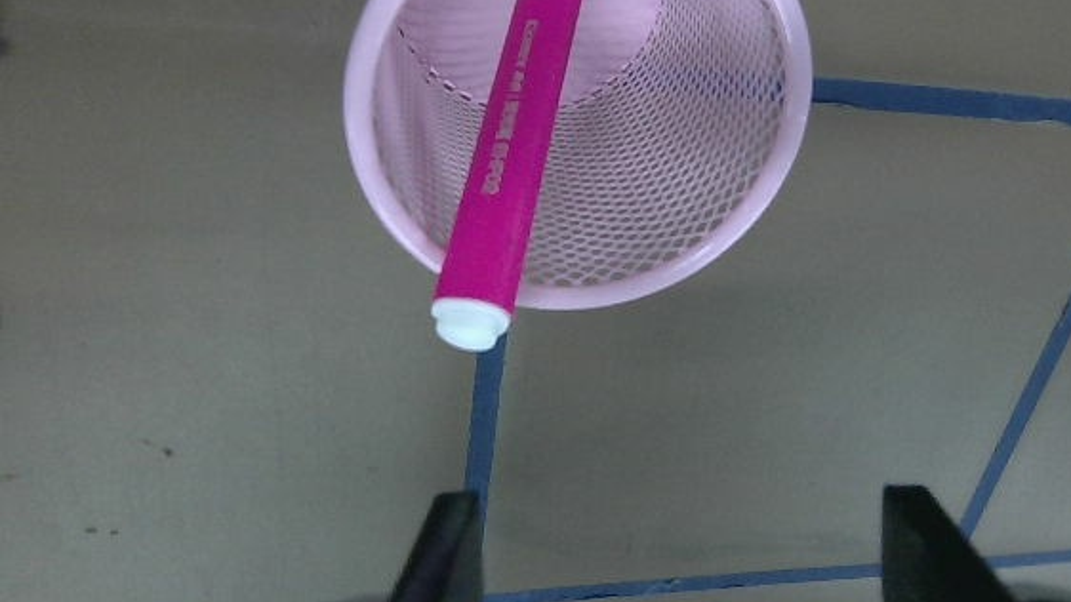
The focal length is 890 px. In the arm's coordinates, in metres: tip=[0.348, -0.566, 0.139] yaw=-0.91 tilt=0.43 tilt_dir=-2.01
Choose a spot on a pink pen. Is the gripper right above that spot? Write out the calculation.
Pink pen: at (484, 260)
Where the gripper would land: (554, 178)
Offset right in the image ≈ -0.028 m
Offset up in the image ≈ 0.038 m (measured in the arm's xy plane; from this camera angle, the point appears below the landing spot)
Image right, in the arm's axes = (cos(yaw), sin(yaw)) = (cos(-0.91), sin(-0.91)) = (0.614, -0.790)
Image up, in the arm's axes = (-sin(yaw), cos(yaw)) = (0.790, 0.614)
Move = offset right · image right + offset up · image up = -0.028 · (0.614, -0.790) + 0.038 · (0.790, 0.614) = (0.013, 0.045) m
Target = tip + move = (0.348, -0.566) + (0.013, 0.045) = (0.361, -0.521) m
Length of the move = √(0.013² + 0.045²) = 0.047 m
Lined up (within 0.02 m)? 0.047 ≥ 0.02, so no
